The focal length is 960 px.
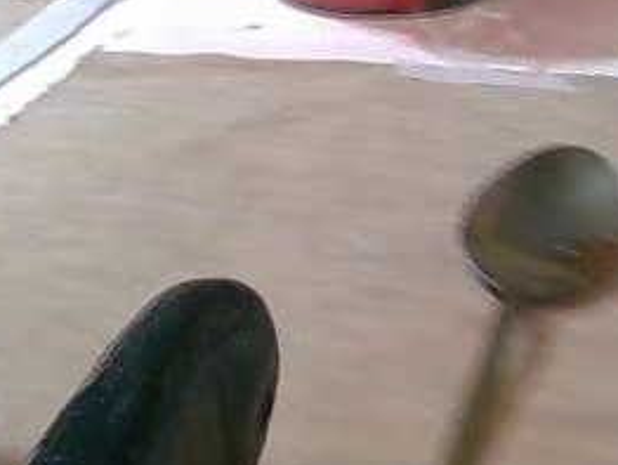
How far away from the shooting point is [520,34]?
1.354 ft

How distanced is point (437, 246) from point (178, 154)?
100mm

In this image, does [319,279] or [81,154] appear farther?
[81,154]

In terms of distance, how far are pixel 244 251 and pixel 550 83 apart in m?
0.158

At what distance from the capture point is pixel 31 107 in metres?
0.352

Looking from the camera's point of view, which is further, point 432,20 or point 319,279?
point 432,20

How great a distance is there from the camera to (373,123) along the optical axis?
32.2cm

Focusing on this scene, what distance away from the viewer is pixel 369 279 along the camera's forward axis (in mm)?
234

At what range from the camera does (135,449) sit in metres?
0.071

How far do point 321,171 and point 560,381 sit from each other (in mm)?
119

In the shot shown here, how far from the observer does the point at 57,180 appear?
296 mm

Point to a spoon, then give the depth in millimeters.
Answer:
[510,274], 225 millimeters

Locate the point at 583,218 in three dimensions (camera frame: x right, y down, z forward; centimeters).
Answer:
(7.0, -0.4, 23.5)

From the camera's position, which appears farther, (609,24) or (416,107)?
(609,24)

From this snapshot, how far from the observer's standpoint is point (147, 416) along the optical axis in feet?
0.246

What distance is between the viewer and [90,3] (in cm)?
46.9

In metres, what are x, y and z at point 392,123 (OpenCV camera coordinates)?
(0.029, -0.036, 0.321)

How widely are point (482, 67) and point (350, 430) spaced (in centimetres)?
22.2
